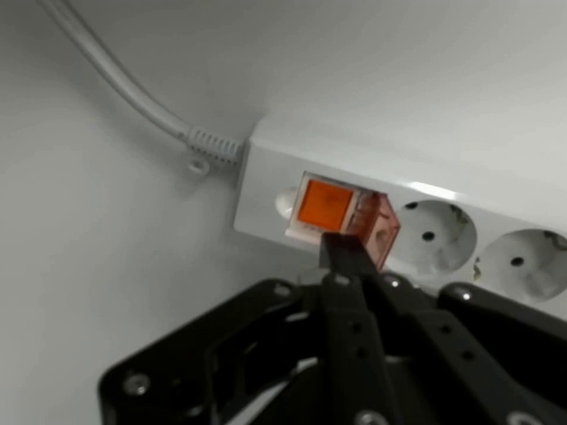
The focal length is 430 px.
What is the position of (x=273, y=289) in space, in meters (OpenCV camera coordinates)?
(-0.003, 0.021, 0.119)

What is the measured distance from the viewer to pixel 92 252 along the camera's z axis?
0.889 feet

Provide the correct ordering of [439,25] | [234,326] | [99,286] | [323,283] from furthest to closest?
[99,286], [439,25], [323,283], [234,326]

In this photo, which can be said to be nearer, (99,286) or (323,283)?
(323,283)

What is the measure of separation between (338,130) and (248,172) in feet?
0.184

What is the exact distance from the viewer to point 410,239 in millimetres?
197

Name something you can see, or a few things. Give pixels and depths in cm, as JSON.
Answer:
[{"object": "red cover", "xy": [382, 231], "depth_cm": 17.7}, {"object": "orange button", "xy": [325, 205], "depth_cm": 18.6}, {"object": "power strip", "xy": [480, 221], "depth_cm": 18.1}]

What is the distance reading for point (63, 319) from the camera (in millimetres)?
304

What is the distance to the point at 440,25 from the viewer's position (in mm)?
188

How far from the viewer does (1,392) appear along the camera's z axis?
1.168ft

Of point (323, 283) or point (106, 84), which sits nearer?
point (323, 283)

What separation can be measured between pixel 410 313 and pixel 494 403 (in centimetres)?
3.3

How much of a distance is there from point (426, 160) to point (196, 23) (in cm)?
12.4

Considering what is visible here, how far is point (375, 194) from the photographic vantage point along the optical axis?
0.181 meters

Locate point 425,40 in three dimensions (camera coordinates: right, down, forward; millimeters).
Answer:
(61, -75, 191)

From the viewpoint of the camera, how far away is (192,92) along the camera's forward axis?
215 millimetres

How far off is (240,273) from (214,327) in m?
0.161

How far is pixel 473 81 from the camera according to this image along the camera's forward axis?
197mm
